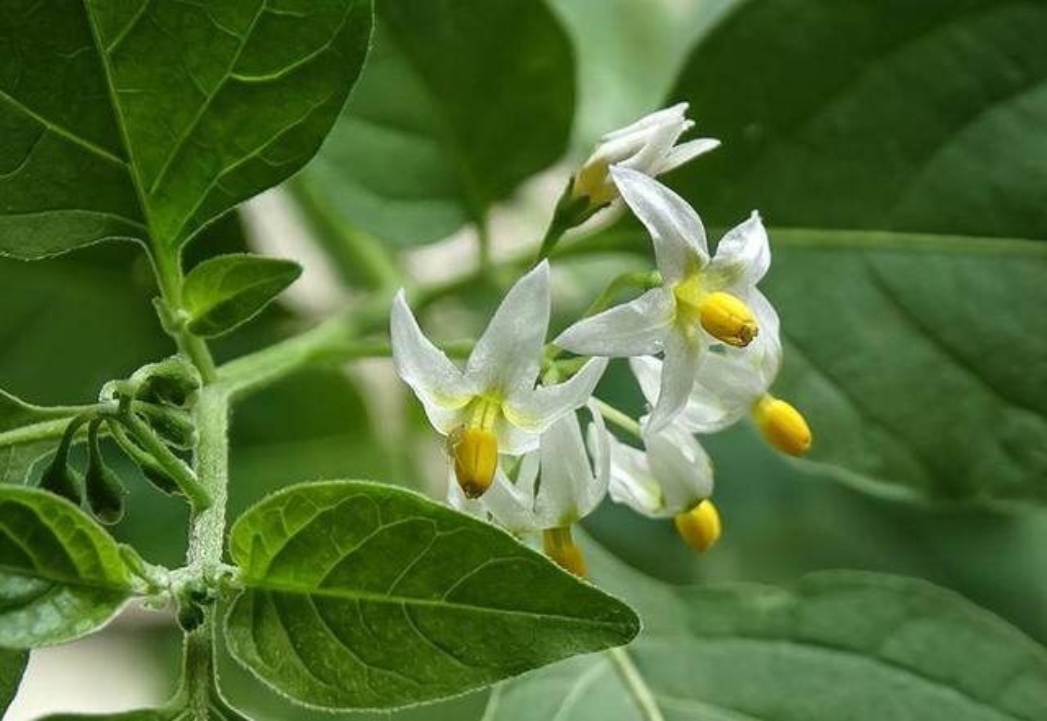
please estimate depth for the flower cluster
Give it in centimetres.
9.9

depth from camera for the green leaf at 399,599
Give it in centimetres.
9.3

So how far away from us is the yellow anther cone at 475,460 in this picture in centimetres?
9.7

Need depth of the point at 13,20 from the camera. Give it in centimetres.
9.7

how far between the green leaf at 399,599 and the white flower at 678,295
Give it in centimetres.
1.7

